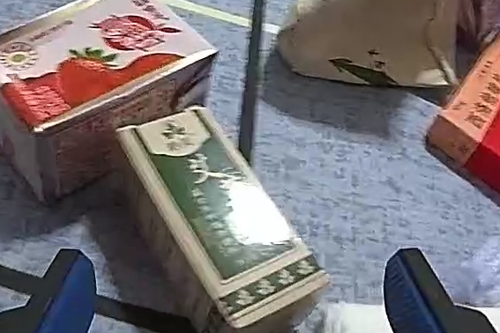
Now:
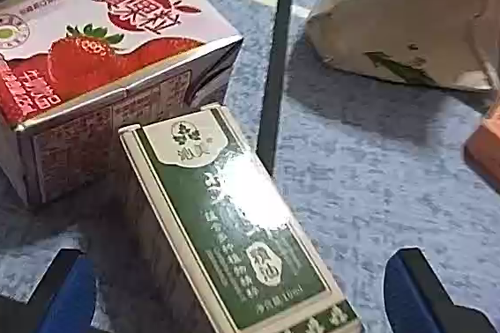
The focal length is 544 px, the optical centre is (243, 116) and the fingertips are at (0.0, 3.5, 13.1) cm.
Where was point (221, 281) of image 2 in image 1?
[206, 243]
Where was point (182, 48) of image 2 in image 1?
[166, 61]
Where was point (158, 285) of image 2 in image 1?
[155, 257]
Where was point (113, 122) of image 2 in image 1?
[113, 124]
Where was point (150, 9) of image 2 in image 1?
[138, 32]
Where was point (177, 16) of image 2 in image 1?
[161, 36]
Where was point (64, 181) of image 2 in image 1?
[75, 178]
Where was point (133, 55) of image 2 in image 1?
[126, 69]
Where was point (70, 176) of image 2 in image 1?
[79, 173]
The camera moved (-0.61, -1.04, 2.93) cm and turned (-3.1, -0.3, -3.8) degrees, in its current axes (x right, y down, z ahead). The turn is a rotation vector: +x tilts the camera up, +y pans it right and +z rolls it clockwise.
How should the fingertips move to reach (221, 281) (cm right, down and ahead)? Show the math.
Same point in image 1: (206, 243)
Lens distortion: small
Corrected for the turn = (206, 243) rotated by (3.1, 0.3, 3.8) degrees = (202, 210)
Shift in y = 210 − 281 = -71 px
Pixels from centre = 210 − 116 = 94 px
Depth = (focal length × move down − pixels from centre × move ahead) ÷ shift = (544 × (-1.04) − 94 × 2.93) ÷ (-71) = (-565.76 − 275.42) ÷ (-71) = -841.18 ÷ (-71) = 11.8 cm
Right of the camera = (x − centre x) × depth ÷ focal length = (221 − 243) × 11.8 ÷ 544 = -0.5 cm
Down from the camera = (y − centre y) × depth ÷ focal length = (281 − 116) × 11.8 ÷ 544 = 3.6 cm
Offset = (right, down, depth) − fingertips = (-0.5, 3.6, 11.8) − (0.0, 3.5, 13.1) = (-0.5, 0.1, -1.3) cm
Would closing now pinch that exact spot? yes
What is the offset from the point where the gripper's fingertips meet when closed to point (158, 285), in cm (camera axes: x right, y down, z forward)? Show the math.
Same point in image 1: (155, 257)
Lens distortion: small
Corrected for the turn = (155, 257) rotated by (3.1, 0.3, 3.8) degrees = (151, 220)
Shift in y = 220 − 285 = -65 px
Pixels from centre = 220 − 116 = 104 px
Depth = (focal length × move down − pixels from centre × move ahead) ÷ shift = (544 × (-1.04) − 104 × 2.93) ÷ (-65) = (-565.76 − 304.72) ÷ (-65) = -870.48 ÷ (-65) = 13.4 cm
Right of the camera ≈ -2.2 cm
Down from the camera ≈ 4.4 cm
Offset = (right, down, depth) − fingertips = (-2.2, 4.4, 13.4) − (0.0, 3.5, 13.1) = (-2.2, 0.9, 0.3) cm
Would closing now pinch that exact spot? maybe
